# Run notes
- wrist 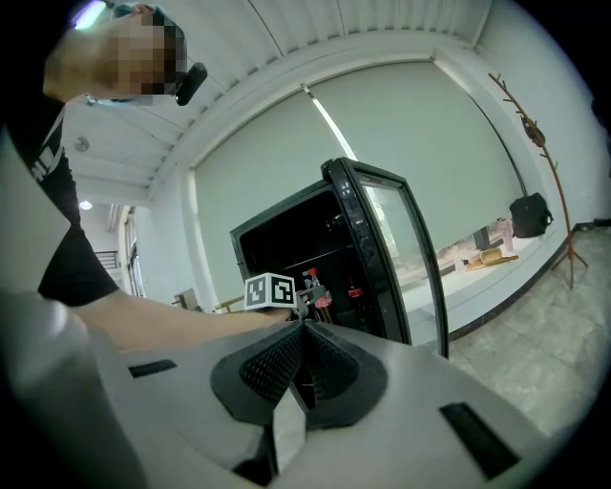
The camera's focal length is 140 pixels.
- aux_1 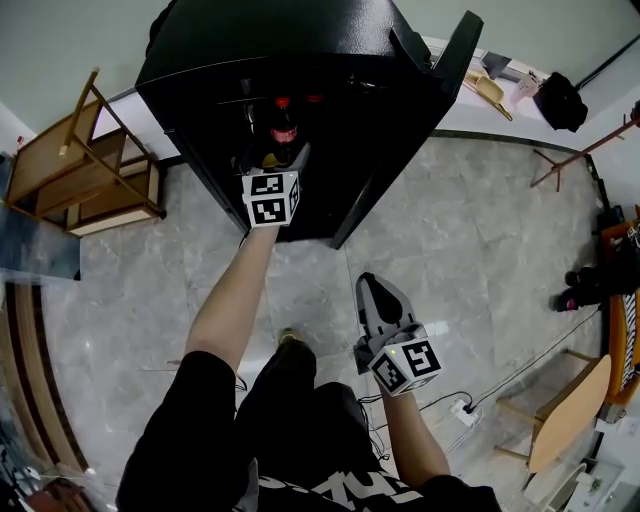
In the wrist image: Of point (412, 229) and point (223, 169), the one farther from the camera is point (223, 169).
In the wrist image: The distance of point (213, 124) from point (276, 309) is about 2044 mm.
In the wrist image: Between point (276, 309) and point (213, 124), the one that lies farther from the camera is point (213, 124).
